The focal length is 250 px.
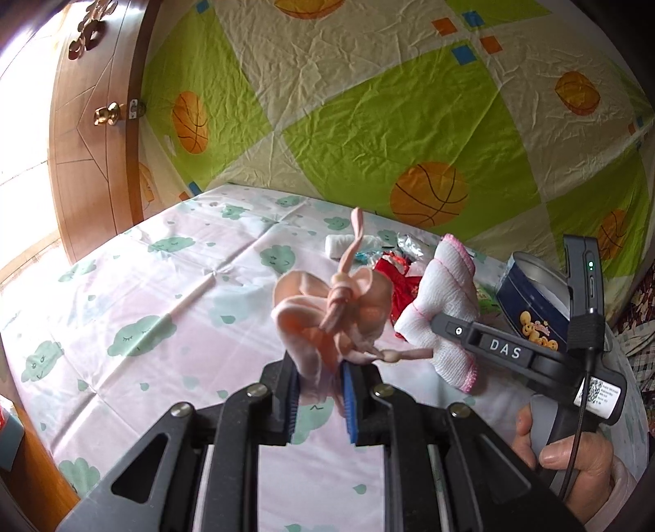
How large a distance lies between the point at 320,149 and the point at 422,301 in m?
0.361

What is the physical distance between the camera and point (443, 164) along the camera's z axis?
378 millimetres

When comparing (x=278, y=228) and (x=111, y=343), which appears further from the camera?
(x=278, y=228)

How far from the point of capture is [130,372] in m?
0.147

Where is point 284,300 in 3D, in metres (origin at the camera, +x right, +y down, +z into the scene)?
(-0.014, 0.008, 0.096)

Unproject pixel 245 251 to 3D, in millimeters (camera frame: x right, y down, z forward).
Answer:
(-97, -36, 315)

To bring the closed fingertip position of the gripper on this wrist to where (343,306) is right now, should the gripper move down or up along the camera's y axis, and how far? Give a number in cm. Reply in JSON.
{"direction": "up", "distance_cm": 2.4}

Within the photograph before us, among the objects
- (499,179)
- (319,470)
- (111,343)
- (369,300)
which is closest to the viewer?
(369,300)

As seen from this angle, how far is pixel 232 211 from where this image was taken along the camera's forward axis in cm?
41.3

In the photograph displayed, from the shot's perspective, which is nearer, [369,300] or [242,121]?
[369,300]

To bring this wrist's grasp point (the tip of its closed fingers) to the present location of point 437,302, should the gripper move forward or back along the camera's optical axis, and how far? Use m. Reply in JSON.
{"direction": "forward", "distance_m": 0.063}

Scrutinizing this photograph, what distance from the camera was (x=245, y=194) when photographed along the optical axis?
1.628 feet

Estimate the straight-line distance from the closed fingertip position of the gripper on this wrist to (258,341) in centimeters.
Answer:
9.3

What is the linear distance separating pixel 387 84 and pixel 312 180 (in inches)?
9.66

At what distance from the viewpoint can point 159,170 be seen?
57.3 centimetres

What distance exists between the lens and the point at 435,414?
0.225 ft

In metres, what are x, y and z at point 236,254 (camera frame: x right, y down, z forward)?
(-0.106, -0.032, 0.306)

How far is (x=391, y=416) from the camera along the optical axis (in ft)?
0.215

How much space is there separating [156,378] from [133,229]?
28.5cm

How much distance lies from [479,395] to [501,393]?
0.116 ft

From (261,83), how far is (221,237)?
1.069 feet

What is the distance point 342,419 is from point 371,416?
0.349 feet

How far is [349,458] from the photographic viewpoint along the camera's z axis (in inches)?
5.35

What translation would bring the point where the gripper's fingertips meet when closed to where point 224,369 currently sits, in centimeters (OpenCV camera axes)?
(-7.5, 3.5, 4.6)

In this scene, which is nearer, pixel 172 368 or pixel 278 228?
pixel 172 368

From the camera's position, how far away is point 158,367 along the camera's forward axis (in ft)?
0.525

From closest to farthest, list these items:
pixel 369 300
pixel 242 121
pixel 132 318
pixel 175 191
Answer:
1. pixel 369 300
2. pixel 132 318
3. pixel 242 121
4. pixel 175 191
